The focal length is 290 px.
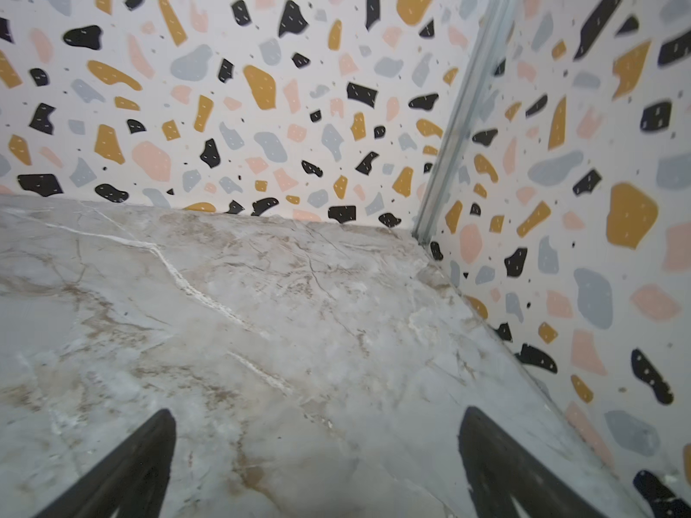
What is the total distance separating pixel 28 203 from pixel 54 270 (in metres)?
0.182

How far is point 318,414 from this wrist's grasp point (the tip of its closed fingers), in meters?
0.147

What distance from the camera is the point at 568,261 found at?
1.180 feet

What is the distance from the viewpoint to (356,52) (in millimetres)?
438

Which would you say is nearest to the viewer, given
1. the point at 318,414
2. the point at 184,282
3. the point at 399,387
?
the point at 318,414

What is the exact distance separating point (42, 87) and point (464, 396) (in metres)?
0.634

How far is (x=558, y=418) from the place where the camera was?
0.283 meters

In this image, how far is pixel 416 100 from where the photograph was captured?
49.5cm

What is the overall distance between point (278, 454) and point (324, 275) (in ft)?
0.712

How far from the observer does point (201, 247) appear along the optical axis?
374 mm

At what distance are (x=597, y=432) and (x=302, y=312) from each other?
0.321 meters

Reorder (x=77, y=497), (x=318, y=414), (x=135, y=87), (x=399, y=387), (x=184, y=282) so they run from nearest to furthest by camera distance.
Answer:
1. (x=77, y=497)
2. (x=318, y=414)
3. (x=399, y=387)
4. (x=184, y=282)
5. (x=135, y=87)

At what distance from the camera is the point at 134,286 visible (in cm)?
28.8

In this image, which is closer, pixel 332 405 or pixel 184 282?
pixel 332 405

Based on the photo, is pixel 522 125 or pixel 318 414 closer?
pixel 318 414

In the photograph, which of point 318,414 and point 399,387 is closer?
point 318,414

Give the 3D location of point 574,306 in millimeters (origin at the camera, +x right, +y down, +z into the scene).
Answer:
(253, 50, 350)

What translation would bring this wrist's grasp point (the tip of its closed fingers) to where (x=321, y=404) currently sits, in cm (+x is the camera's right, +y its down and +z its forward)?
(-1.0, 6.0, 14.0)

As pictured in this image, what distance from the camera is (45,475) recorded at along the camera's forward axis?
0.154 metres

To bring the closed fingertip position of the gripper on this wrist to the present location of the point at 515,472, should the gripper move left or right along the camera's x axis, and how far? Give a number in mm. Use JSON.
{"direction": "right", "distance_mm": 50}

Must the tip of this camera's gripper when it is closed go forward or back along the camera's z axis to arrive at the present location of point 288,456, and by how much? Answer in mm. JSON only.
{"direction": "forward", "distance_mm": 102}

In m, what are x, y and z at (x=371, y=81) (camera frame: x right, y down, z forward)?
(0.039, -0.263, 0.463)

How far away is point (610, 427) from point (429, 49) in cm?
50.0

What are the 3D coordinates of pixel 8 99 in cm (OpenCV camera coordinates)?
(-46.8, -20.9, 35.7)

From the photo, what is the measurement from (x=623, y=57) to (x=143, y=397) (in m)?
0.534

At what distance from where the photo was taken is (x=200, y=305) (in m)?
0.289

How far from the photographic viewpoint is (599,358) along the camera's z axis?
325mm
